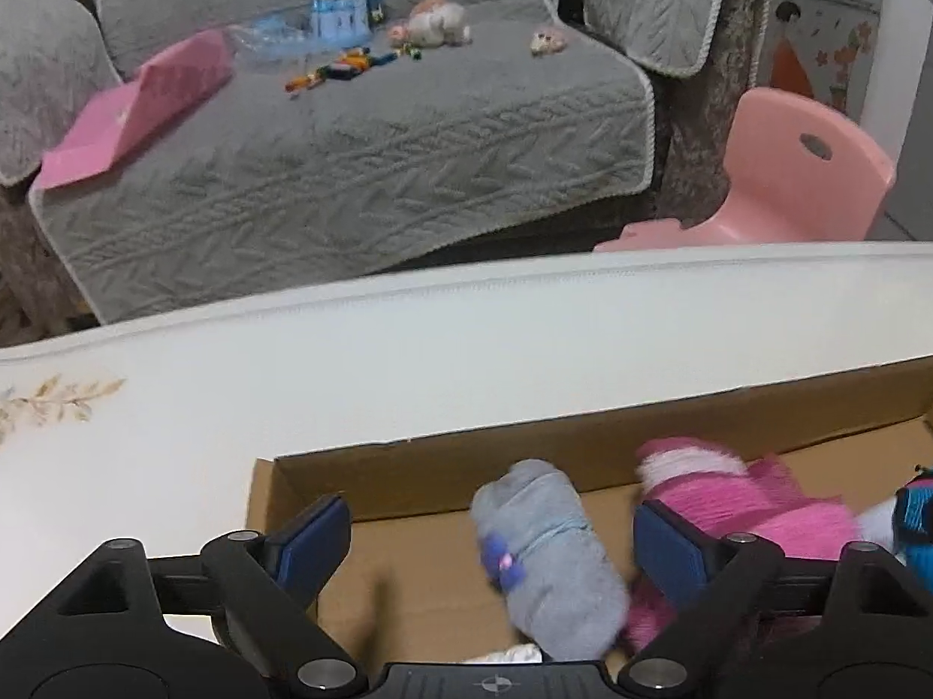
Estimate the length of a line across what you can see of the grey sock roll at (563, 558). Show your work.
True size ≈ 3.3 cm
Opposite edges: (502, 590), (598, 540)
Size in the image = √((598 - 502)² + (590 - 540)²) = 108 px
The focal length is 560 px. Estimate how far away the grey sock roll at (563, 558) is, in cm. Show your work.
Distance from the camera = focal length · true size / size in the image = 560 · 3.3 / 108 = 17.1 cm
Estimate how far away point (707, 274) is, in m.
0.323
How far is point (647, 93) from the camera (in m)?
0.825
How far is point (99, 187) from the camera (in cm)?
75.2
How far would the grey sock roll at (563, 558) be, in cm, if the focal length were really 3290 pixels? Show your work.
Distance from the camera = focal length · true size / size in the image = 3290 · 3.3 / 108 = 100.5 cm
